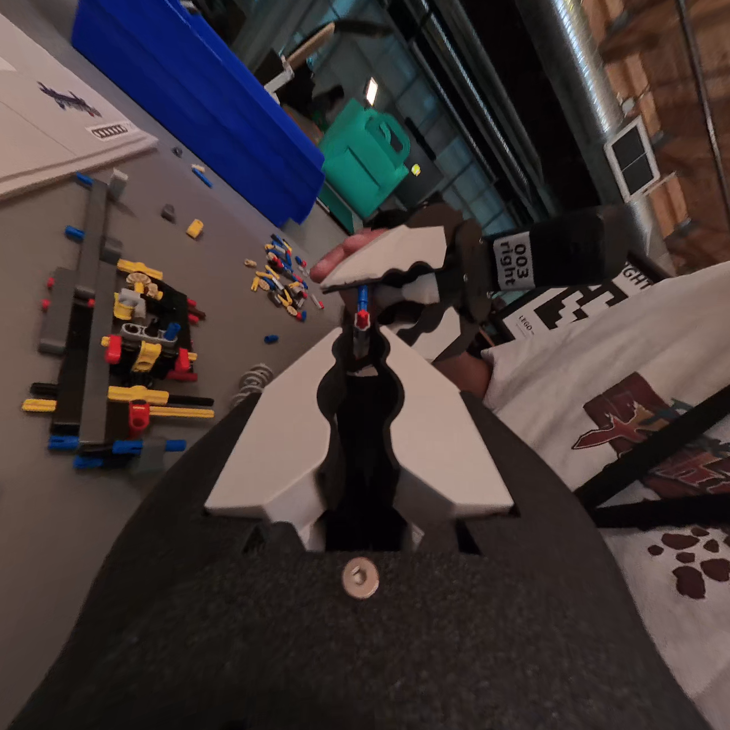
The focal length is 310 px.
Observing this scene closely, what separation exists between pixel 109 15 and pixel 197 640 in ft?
1.732

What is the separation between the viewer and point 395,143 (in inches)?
47.17

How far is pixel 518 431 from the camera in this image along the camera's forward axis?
0.952ft

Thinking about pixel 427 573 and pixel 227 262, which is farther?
pixel 227 262

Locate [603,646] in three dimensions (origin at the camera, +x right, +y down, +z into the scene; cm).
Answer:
(3.4, 4.0, 4.3)

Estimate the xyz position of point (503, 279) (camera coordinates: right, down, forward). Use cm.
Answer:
(10.6, -6.6, 23.5)

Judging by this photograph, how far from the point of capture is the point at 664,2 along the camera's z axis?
2535 mm

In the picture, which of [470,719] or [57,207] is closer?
[470,719]

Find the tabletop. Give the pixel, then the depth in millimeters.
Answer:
[237, 221], 370 millimeters

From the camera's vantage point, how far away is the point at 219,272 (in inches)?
10.89

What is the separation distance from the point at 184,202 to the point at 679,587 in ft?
1.552

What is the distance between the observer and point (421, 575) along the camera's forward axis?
5.0cm

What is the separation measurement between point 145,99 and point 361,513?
50.0cm

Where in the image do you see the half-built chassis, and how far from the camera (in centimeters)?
(118,348), 13.6 centimeters

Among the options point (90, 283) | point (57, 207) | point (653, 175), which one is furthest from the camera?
point (653, 175)

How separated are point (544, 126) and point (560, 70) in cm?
151.2

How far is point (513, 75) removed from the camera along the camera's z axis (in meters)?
3.903

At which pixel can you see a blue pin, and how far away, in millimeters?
[362, 297], 139 millimeters

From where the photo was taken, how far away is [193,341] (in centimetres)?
20.5

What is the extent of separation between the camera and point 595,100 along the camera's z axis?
9.171ft
